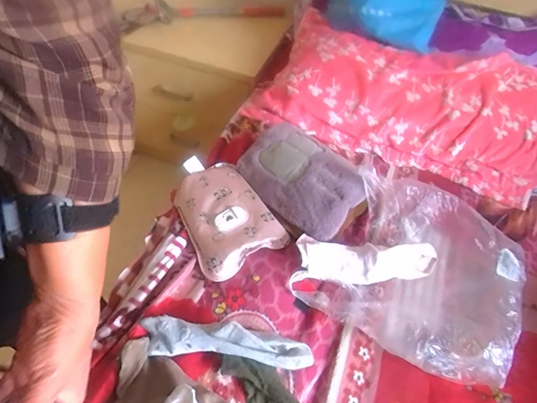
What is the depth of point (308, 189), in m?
0.675
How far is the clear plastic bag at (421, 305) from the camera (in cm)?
61.8
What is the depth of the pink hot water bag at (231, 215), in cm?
68.5
